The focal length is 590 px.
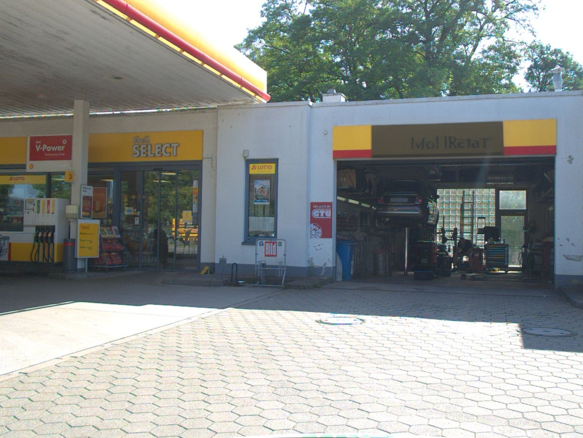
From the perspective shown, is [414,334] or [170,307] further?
[170,307]

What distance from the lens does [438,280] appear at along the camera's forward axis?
54.5ft

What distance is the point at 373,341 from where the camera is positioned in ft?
25.1

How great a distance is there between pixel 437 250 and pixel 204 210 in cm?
951

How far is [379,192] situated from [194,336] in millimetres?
10482

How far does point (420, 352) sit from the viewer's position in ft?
23.2

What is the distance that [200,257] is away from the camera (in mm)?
16547

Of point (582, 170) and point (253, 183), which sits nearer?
point (582, 170)

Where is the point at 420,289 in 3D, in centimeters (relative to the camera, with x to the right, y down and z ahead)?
(306, 159, 1387)

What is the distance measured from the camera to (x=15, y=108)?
58.0ft

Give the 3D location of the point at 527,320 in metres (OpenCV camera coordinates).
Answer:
(3.81, 1.56, 9.36)

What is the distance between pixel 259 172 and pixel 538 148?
708 centimetres

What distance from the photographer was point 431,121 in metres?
14.6

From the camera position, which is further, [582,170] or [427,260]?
[427,260]

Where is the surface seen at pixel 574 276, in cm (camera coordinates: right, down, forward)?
(659, 129, 1346)

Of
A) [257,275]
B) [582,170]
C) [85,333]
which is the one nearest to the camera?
[85,333]

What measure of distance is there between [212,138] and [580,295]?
397 inches

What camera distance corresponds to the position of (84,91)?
15327mm

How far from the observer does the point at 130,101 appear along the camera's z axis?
53.8 ft

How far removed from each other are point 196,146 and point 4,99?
5.29m

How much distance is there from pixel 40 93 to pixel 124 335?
967cm

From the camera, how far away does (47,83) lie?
1448 cm

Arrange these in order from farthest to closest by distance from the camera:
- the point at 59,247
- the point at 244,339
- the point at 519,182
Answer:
the point at 519,182
the point at 59,247
the point at 244,339
